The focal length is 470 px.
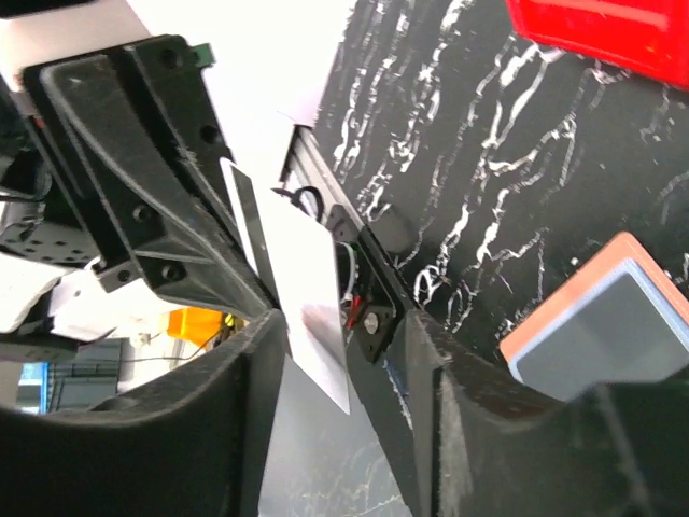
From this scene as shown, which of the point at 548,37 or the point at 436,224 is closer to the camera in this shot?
the point at 548,37

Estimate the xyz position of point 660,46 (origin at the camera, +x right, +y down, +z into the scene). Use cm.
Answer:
(12.6, -8.5, 17.9)

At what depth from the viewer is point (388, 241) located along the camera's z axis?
17.34 inches

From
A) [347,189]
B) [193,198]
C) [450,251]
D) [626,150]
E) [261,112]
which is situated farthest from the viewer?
[261,112]

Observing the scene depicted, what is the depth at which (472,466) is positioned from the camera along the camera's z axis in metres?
0.06

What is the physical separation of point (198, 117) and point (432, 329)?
128mm

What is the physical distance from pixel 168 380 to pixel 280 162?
681mm

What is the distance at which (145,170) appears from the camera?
0.17 meters

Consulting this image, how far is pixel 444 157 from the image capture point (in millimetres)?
373

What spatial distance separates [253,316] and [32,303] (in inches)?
13.33

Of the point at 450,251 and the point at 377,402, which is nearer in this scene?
the point at 450,251

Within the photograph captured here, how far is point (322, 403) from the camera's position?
0.54m

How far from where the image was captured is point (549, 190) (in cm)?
27.2

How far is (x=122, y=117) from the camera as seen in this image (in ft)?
0.58

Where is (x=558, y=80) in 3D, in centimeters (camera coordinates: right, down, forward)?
(12.9, -10.8, 27.6)

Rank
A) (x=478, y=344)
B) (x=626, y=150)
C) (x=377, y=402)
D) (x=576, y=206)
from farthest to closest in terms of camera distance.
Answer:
1. (x=377, y=402)
2. (x=478, y=344)
3. (x=576, y=206)
4. (x=626, y=150)

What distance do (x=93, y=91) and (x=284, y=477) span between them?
57.3 centimetres

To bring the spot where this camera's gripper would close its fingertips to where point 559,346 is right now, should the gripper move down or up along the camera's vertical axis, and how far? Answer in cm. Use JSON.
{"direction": "down", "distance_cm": 2.7}

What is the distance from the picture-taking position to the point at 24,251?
12.11 inches

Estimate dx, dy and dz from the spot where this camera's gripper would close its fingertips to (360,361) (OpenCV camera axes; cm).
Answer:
(1.6, 8.3, 31.2)

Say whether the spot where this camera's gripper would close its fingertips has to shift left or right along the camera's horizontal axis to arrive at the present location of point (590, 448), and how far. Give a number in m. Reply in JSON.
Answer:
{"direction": "right", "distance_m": 0.021}

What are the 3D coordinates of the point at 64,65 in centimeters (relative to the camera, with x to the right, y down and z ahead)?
(-10.0, -6.9, 17.0)

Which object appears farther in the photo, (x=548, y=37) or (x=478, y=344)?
(x=478, y=344)

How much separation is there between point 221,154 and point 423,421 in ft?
0.43

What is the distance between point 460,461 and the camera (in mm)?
72

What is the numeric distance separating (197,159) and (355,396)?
338 mm

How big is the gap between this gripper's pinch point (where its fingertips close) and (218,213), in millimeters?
65
